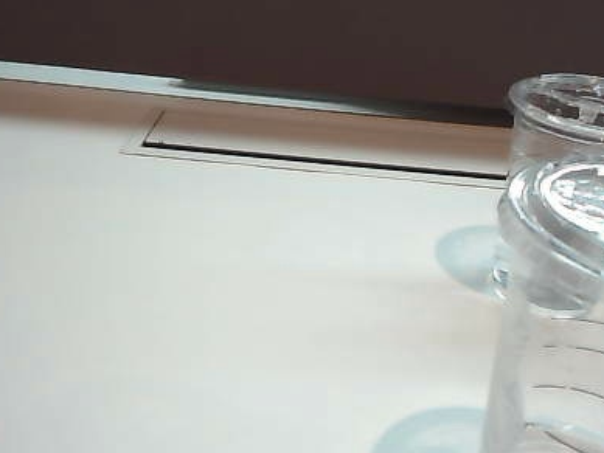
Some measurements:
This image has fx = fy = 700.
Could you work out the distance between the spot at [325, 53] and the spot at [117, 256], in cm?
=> 33.3 cm.
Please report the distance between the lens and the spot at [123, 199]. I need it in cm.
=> 51.4 cm.
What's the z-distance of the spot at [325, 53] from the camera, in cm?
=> 68.4 cm.
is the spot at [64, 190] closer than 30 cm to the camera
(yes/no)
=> No.
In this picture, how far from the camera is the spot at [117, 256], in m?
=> 0.443 m.
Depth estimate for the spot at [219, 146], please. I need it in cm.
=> 61.7 cm.
